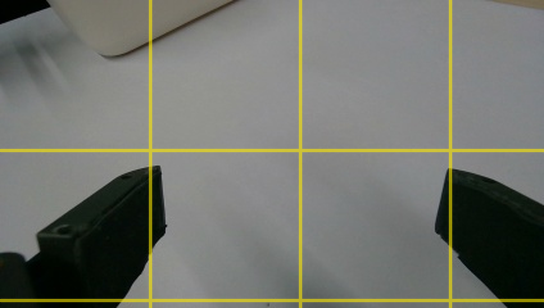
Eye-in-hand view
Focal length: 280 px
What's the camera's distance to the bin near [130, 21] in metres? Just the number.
0.309
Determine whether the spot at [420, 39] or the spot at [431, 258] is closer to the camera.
spot at [431, 258]
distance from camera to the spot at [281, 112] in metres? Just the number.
0.230
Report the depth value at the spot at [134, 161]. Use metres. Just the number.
0.219
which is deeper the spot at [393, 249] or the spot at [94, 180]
spot at [94, 180]
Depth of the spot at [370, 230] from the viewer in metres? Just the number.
0.156
